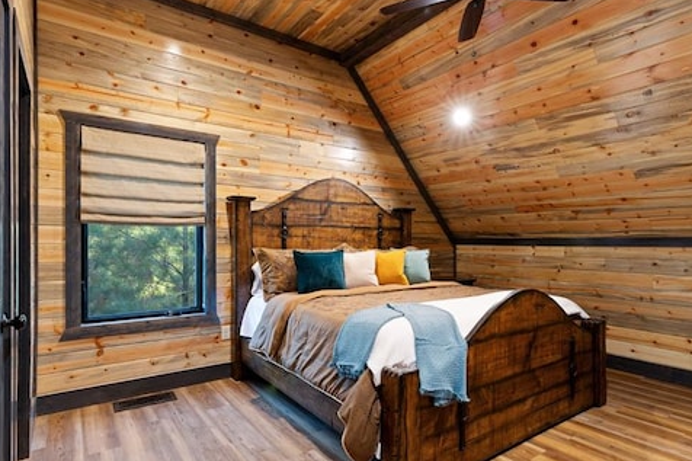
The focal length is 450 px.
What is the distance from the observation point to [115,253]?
12.0 feet

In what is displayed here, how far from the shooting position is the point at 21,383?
2566 mm

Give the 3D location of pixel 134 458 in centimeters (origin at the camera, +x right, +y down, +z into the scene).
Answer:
(-118, 128, 255)

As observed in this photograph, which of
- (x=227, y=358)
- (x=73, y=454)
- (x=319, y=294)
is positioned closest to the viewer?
(x=73, y=454)

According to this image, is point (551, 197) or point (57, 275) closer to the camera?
point (57, 275)

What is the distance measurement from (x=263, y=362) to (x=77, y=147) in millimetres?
2064

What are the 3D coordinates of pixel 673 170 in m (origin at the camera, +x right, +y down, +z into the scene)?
(2.43, -0.44, 3.14)

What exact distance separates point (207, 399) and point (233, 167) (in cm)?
193

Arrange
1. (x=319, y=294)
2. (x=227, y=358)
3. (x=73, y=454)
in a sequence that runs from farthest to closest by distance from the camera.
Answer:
(x=227, y=358) → (x=319, y=294) → (x=73, y=454)

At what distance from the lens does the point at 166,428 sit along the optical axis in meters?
2.93

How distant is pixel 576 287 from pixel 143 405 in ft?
13.0

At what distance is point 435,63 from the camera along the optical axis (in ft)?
13.0

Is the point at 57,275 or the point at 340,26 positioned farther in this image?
the point at 340,26

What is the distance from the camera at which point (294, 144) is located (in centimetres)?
442

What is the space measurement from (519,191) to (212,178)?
9.40 ft

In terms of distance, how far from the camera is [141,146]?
3616 millimetres

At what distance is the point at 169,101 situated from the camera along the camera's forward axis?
12.4 feet

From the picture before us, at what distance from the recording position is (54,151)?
3325 mm

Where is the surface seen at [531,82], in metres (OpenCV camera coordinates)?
(1.45, -1.15, 3.43)

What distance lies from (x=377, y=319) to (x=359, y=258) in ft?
5.56

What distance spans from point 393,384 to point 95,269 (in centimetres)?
267

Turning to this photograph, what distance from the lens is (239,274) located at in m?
3.94

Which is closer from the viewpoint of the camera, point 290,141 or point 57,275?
point 57,275
